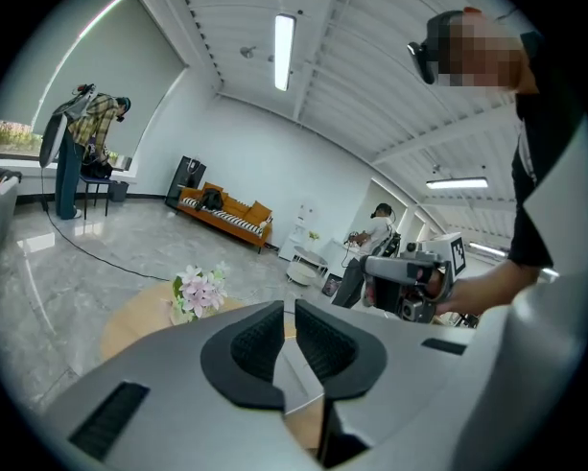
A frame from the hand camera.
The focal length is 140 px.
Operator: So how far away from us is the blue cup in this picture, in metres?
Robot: not found
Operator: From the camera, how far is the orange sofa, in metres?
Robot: about 2.32 meters
